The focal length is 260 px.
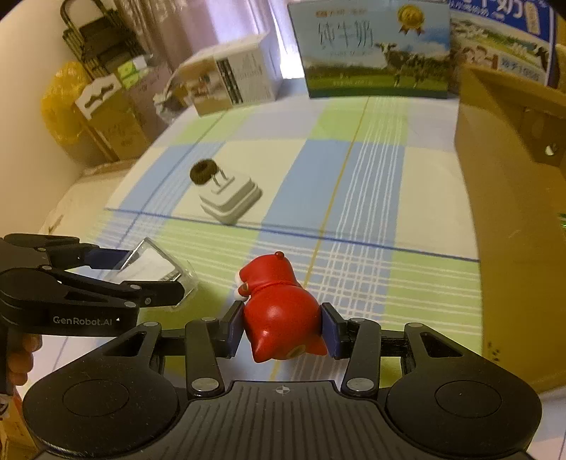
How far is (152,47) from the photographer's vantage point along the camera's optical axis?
1279 mm

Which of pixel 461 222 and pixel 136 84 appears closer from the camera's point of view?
pixel 461 222

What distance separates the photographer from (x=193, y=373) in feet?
0.20

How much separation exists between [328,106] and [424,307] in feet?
1.25

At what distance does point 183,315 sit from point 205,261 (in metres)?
0.07

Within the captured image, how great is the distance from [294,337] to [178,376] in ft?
0.53

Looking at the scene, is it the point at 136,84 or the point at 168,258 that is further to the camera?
the point at 136,84

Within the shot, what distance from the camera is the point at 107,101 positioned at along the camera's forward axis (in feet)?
3.08

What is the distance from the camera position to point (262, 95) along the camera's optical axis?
47.5 cm

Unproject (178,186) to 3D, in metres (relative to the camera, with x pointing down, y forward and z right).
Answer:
(-0.092, 0.390, -0.163)

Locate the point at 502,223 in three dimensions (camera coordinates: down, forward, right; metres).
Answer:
(-0.017, 0.155, 0.173)

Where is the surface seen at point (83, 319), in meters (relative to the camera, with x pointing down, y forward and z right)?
(0.037, 0.100, -0.097)

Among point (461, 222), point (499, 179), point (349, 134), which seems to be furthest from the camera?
point (349, 134)

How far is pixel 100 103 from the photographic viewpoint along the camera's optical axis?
0.95m

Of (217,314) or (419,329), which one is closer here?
(419,329)

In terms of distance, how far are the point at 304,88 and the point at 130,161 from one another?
1020 millimetres

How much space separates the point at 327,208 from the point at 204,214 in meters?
0.16

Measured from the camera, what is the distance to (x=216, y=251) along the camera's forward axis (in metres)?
0.29

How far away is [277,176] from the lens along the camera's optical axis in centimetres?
34.3

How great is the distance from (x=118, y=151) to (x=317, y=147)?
1.20 meters

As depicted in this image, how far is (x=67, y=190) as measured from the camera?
124.6 cm

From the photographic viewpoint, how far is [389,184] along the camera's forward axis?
0.954 ft

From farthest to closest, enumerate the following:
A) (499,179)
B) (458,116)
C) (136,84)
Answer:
1. (136,84)
2. (458,116)
3. (499,179)
